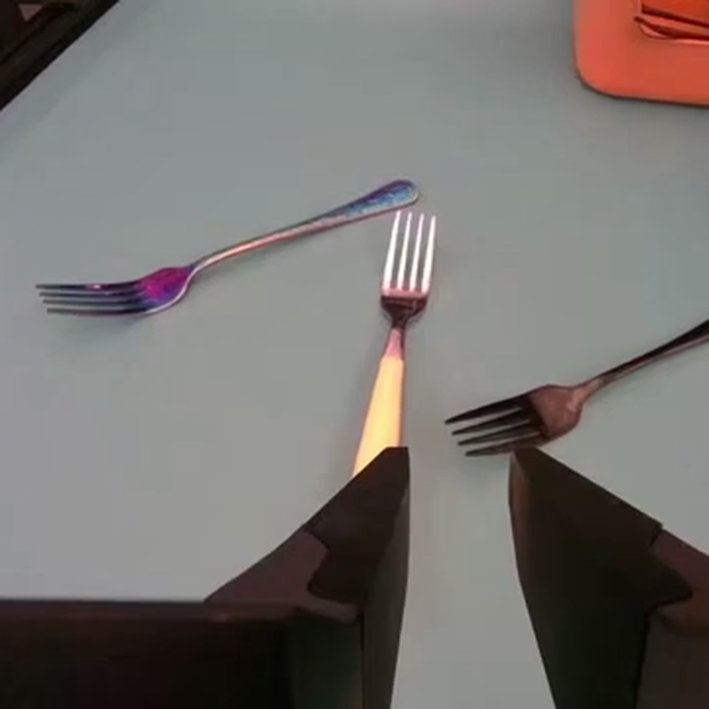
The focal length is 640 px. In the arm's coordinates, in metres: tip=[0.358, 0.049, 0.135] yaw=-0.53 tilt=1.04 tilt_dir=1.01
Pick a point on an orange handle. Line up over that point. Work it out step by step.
Orange handle: at (381, 432)
Going straight down, the gripper lands at: (407, 676)
Offset right in the image ≈ -0.011 m
Offset up in the image ≈ 0.091 m
Image right, in the arm's axes = (cos(yaw), sin(yaw)) = (cos(-0.53), sin(-0.53)) = (0.863, -0.506)
Image up, in the arm's axes = (-sin(yaw), cos(yaw)) = (0.506, 0.863)
Move = offset right × image right + offset up × image up = -0.011 × (0.863, -0.506) + 0.091 × (0.506, 0.863) = (0.037, 0.084) m
Target = tip + move = (0.358, 0.049) + (0.037, 0.084) = (0.395, 0.133) m
Length of the move = √(0.037² + 0.084²) = 0.092 m
Lined up to begin with (within 0.02 m)? 0.092 ≥ 0.02, so no
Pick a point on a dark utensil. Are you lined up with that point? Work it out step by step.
Dark utensil: at (534, 416)
Going straight down, the gripper lands at: (407, 676)
Offset right in the image ≈ 0.056 m
Offset up in the image ≈ 0.105 m
Image right, in the arm's axes = (cos(yaw), sin(yaw)) = (cos(-0.53), sin(-0.53)) = (0.863, -0.506)
Image up, in the arm's axes = (-sin(yaw), cos(yaw)) = (0.506, 0.863)
Move = offset right × image right + offset up × image up = 0.056 × (0.863, -0.506) + 0.105 × (0.506, 0.863) = (0.101, 0.062) m
Target = tip + move = (0.358, 0.049) + (0.101, 0.062) = (0.459, 0.111) m
Length of the move = √(0.101² + 0.062²) = 0.119 m
Lined up (within 0.02 m)? 0.119 ≥ 0.02, so no
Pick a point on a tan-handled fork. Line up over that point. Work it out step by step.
Tan-handled fork: at (412, 245)
Going straight down, the gripper lands at: (407, 676)
Offset right in the image ≈ 0.005 m
Offset up in the image ≈ 0.214 m
Image right, in the arm's axes = (cos(yaw), sin(yaw)) = (cos(-0.53), sin(-0.53)) = (0.863, -0.506)
Image up, in the arm's axes = (-sin(yaw), cos(yaw)) = (0.506, 0.863)
Move = offset right × image right + offset up × image up = 0.005 × (0.863, -0.506) + 0.214 × (0.506, 0.863) = (0.113, 0.182) m
Target = tip + move = (0.358, 0.049) + (0.113, 0.182) = (0.471, 0.231) m
Length of the move = √(0.113² + 0.182²) = 0.214 m
Lined up to begin with (within 0.02 m)? 0.214 ≥ 0.02, so no
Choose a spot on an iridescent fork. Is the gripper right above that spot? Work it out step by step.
Iridescent fork: at (140, 296)
Going straight down, the gripper lands at: (407, 676)
Offset right in the image ≈ -0.129 m
Offset up in the image ≈ 0.167 m
Image right, in the arm's axes = (cos(yaw), sin(yaw)) = (cos(-0.53), sin(-0.53)) = (0.863, -0.506)
Image up, in the arm's axes = (-sin(yaw), cos(yaw)) = (0.506, 0.863)
Move = offset right × image right + offset up × image up = -0.129 × (0.863, -0.506) + 0.167 × (0.506, 0.863) = (-0.027, 0.209) m
Target = tip + move = (0.358, 0.049) + (-0.027, 0.209) = (0.331, 0.258) m
Length of the move = √((-0.027)² + 0.209²) = 0.211 m
Lined up (within 0.02 m)? 0.211 ≥ 0.02, so no
